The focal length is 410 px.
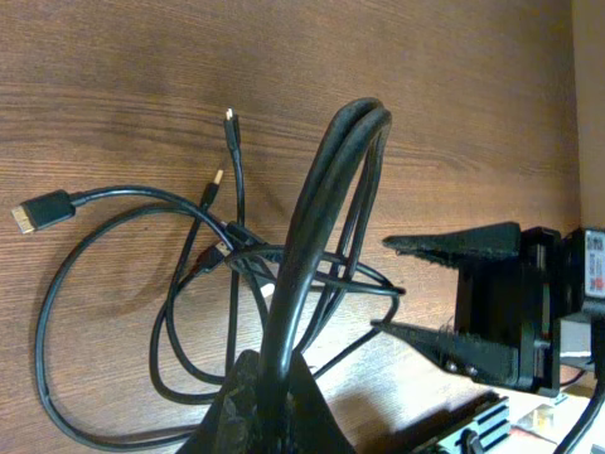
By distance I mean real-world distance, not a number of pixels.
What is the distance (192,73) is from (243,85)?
1.90 inches

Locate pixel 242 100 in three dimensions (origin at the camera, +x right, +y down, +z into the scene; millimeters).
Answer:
(-53, -110, 354)

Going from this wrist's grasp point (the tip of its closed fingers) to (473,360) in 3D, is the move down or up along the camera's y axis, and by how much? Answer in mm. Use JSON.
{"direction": "down", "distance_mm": 42}

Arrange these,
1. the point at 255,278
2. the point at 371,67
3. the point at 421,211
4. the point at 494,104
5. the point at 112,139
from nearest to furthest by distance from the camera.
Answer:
1. the point at 112,139
2. the point at 255,278
3. the point at 371,67
4. the point at 421,211
5. the point at 494,104

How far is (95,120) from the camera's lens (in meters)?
0.279

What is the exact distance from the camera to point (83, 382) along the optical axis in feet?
0.884

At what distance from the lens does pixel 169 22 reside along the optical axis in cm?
31.5

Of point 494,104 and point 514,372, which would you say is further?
point 494,104

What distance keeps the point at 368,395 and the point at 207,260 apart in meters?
0.243

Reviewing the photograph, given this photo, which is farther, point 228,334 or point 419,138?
point 419,138

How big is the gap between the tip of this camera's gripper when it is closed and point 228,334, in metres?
0.252

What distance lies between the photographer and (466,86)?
1.899 ft

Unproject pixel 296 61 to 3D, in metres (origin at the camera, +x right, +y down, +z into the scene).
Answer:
(-0.006, -0.159, 0.393)

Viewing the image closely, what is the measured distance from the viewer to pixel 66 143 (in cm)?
26.7

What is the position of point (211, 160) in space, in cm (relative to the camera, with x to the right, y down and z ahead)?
(-7.6, -5.5, 33.4)

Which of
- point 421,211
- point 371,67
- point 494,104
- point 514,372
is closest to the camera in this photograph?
point 514,372

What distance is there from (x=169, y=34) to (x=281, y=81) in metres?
0.109

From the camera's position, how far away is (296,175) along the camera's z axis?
0.389 m

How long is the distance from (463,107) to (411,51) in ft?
0.400

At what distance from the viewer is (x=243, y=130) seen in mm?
354

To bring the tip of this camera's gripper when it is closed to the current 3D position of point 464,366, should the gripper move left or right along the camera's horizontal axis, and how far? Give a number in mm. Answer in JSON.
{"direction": "right", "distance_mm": 108}

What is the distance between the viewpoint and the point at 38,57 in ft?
0.846

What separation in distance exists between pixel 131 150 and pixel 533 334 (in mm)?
288

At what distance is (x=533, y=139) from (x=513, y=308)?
557mm

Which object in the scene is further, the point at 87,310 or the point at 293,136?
the point at 293,136

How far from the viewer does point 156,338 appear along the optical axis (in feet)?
0.984

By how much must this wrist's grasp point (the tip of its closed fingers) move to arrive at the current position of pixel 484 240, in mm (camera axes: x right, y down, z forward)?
(118, -26, 162)
